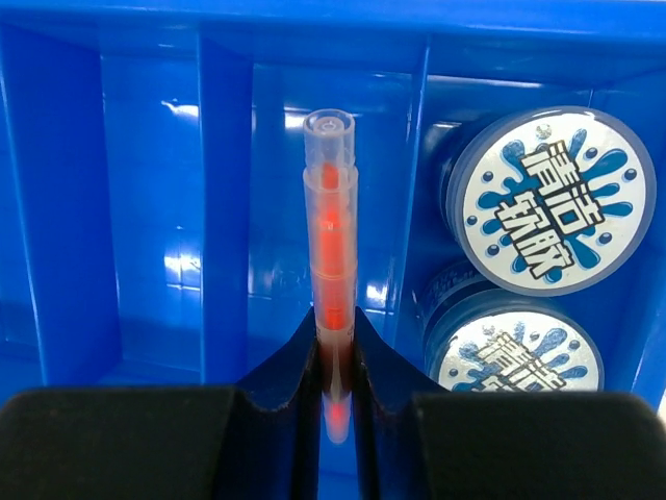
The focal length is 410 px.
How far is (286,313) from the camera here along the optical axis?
232 mm

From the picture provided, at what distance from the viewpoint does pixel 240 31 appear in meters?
0.138

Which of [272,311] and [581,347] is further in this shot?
[272,311]

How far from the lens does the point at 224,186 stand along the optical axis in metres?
0.183

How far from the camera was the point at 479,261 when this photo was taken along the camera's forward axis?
143 millimetres

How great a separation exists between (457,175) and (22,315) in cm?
27.7

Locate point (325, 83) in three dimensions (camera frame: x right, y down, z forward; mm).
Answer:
(-8, -83, 196)

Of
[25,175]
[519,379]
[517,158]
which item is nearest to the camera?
[517,158]

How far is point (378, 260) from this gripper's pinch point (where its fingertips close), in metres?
0.073

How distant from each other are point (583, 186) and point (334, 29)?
9.3cm

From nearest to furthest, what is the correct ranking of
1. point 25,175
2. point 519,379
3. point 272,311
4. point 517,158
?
point 517,158
point 519,379
point 25,175
point 272,311

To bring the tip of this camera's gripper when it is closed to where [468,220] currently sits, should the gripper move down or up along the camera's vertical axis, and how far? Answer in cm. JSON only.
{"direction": "up", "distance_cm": 3.0}

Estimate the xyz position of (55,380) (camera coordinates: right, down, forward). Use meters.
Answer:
(-0.143, 0.062, 0.202)

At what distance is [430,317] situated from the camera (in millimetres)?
179

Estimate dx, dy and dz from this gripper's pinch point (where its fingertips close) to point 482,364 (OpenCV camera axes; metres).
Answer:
(0.054, 0.022, 0.003)

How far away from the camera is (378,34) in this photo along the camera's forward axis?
0.127 meters

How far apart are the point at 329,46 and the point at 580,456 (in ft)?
0.495

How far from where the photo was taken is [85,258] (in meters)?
0.217

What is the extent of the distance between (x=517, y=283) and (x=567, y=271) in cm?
1.7

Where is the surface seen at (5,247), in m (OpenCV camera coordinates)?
(-0.203, -0.005, 0.245)

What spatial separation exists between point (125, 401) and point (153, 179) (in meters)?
0.214

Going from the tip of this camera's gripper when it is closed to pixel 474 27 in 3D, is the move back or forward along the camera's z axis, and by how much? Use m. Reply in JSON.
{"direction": "back", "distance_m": 0.035}

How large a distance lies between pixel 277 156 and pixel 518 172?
0.121 metres

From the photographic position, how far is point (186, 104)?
0.209m

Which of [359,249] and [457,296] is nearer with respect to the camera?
[457,296]

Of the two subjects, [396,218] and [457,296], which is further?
[396,218]

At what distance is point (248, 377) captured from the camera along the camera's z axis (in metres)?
0.085
